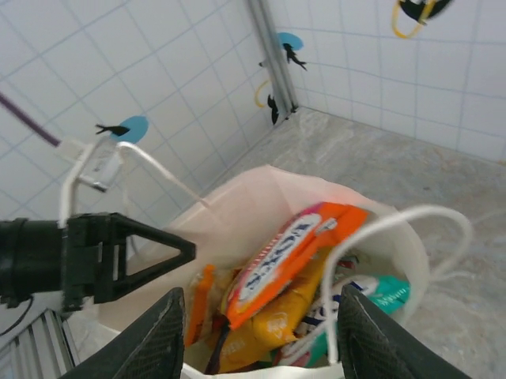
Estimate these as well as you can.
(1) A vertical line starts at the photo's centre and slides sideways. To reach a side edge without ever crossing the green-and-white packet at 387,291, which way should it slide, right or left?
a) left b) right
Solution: a
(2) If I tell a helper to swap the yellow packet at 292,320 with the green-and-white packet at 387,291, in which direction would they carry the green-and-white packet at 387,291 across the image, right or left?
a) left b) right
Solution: a
